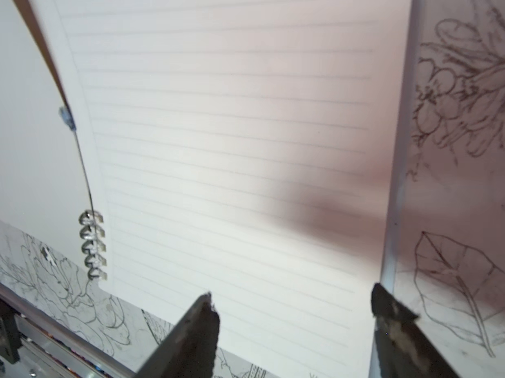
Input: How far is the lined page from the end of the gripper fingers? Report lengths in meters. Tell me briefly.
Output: Approximately 0.107 m.
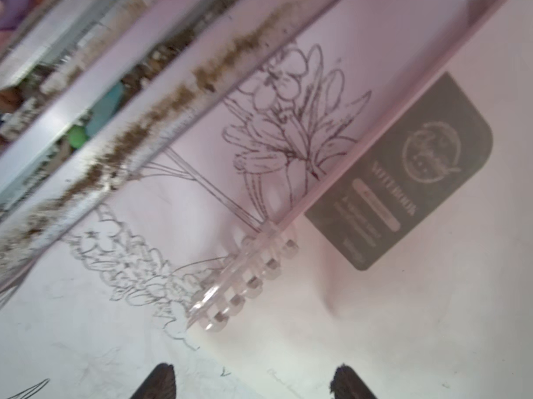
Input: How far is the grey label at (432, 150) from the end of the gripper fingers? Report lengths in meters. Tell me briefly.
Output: Approximately 0.091 m.
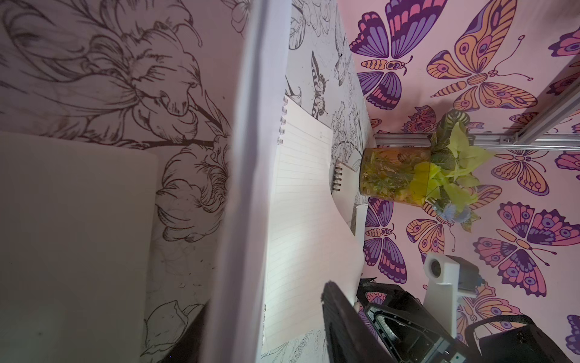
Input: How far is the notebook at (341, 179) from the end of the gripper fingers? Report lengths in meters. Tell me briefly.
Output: Approximately 0.357 m.
